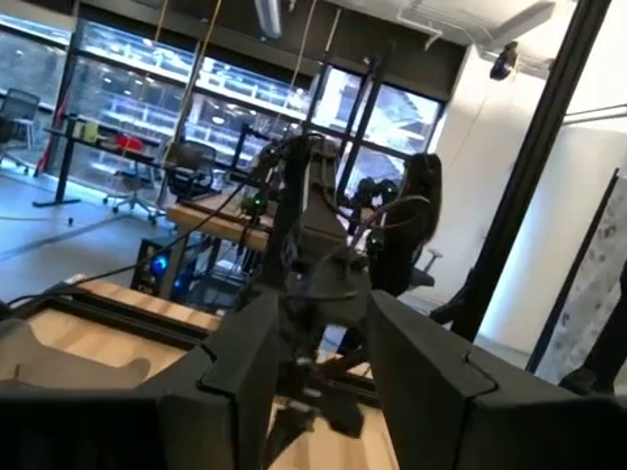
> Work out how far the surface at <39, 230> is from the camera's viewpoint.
About 3.32 meters from the camera.
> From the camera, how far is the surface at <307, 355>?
0.41 meters or so.
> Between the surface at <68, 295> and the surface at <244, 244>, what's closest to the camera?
The surface at <68, 295> is closer.
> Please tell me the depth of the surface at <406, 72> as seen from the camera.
Somewhere near 4.47 meters.
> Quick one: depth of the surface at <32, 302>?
Maybe 0.68 meters.
